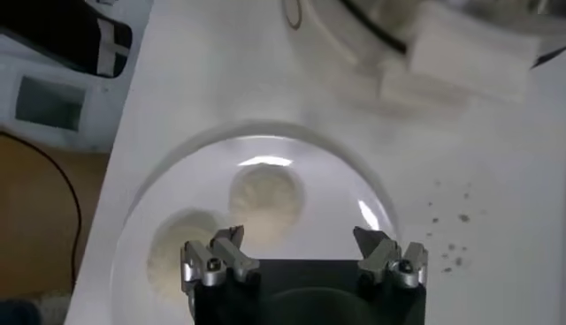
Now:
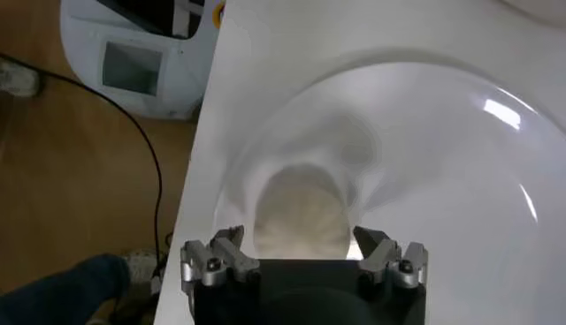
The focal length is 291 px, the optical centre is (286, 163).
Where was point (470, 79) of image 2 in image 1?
[310, 145]
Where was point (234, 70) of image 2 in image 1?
[137, 134]
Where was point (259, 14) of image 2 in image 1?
[159, 91]
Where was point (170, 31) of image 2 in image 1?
[94, 69]
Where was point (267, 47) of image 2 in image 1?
[165, 116]
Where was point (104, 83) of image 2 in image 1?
[17, 117]
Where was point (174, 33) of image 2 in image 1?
[99, 71]
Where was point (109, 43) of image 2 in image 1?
[25, 78]
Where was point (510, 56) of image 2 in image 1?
[343, 128]
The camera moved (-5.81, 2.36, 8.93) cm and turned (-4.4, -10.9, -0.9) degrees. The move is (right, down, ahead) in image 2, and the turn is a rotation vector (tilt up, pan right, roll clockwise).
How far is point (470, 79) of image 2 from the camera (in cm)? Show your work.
Same point in image 1: (310, 145)
Lens distortion: small
Without the rotation = (310, 145) rotated by (4.4, 10.9, 0.9) degrees = (368, 122)
Disparity in x = 368 - 470 = -102 px
Pixels from centre = 368 - 286 = 82 px
Depth = (focal length * move right - pixels from centre * move ahead) / disparity = (291 * (-5.81) - 82 * 8.93) / (-102) = (-1690.71 - 732.26) / (-102) = -2422.97 / (-102) = 23.8 cm
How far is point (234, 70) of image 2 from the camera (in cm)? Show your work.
Same point in image 1: (137, 134)
Lens distortion: small
Without the rotation = (137, 134) rotated by (4.4, 10.9, 0.9) degrees = (201, 112)
Disparity in y = 112 - 70 = 42 px
Pixels from centre = 112 - 163 = -51 px
Depth = (focal length * move down - pixels from centre * move ahead) / disparity = (291 * 2.36 - (-51) * 8.93) / 42 = (686.76 - (-455.43)) / 42 = 1142.19 / 42 = 27.2 cm
